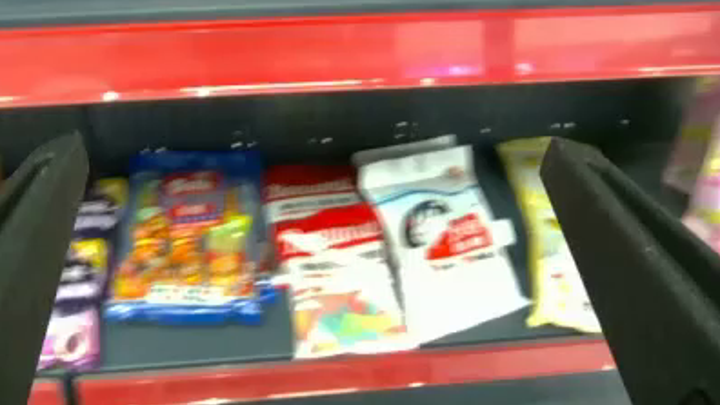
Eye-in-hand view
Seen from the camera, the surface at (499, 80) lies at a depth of 34.8 centimeters.
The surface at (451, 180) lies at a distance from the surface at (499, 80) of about 40.3 centimeters.
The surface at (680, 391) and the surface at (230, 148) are 72.2 centimeters apart.
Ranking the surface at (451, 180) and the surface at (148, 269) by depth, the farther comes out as the surface at (451, 180).
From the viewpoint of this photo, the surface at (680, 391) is 9.4 centimeters away.
